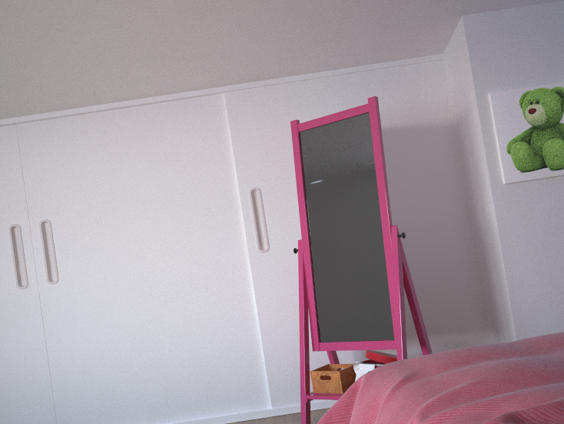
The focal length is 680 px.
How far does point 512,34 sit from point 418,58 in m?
0.51

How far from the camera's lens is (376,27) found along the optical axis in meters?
3.32

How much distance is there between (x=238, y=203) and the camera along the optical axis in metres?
3.63

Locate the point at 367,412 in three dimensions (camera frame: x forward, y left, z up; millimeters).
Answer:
(2045, -255, -600)

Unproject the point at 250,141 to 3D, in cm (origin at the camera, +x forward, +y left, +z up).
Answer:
(363, 17, 38)

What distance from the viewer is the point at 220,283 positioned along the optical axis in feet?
11.8

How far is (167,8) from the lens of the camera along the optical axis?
287 centimetres

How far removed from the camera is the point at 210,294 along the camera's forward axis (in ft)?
11.8

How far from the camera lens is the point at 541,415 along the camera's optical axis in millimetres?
1382

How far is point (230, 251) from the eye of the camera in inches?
142

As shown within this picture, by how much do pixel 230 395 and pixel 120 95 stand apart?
1676mm

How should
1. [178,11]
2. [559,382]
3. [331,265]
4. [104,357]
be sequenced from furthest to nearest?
[104,357] > [331,265] > [178,11] > [559,382]

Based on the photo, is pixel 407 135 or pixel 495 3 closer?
pixel 495 3

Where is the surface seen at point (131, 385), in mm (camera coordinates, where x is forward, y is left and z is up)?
(3541, 797, -912)

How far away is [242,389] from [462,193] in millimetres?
1563

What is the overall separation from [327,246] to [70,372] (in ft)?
4.98

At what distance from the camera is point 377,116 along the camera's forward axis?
312 centimetres

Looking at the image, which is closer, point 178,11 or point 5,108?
point 178,11

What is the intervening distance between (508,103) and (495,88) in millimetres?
95

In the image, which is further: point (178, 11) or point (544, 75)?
point (544, 75)

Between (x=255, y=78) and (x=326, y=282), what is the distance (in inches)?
45.4

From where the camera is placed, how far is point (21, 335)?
3.52 meters

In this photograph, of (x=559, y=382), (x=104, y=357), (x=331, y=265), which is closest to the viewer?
(x=559, y=382)
